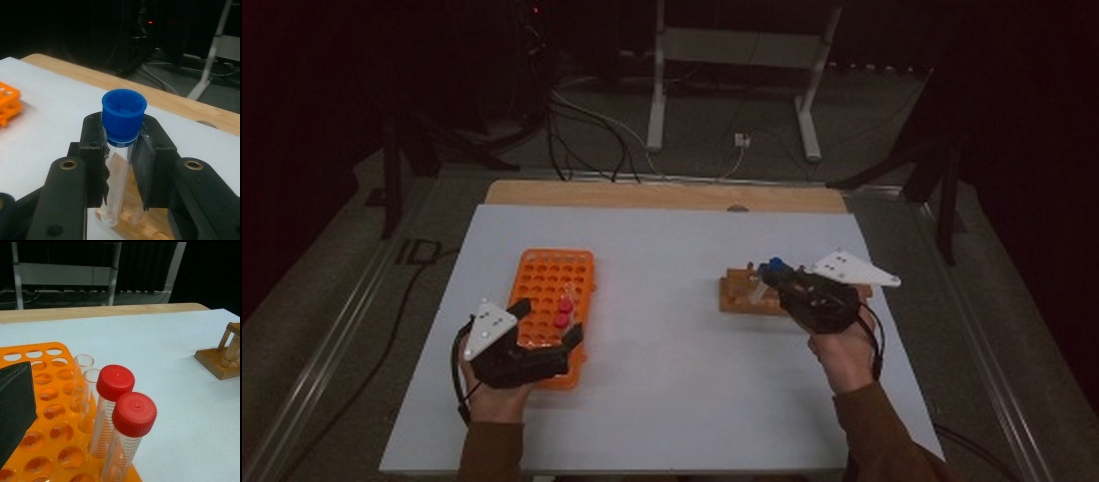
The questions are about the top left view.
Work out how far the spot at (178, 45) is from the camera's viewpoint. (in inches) Approximately 65.5in.
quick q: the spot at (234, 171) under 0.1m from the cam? nope
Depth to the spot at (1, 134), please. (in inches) It's roughly 13.8in from the lens.
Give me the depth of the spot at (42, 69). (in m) It's 0.543m away.
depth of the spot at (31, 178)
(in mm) 288mm, roughly.
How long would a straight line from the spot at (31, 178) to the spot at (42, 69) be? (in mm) About 340mm, straight-line.
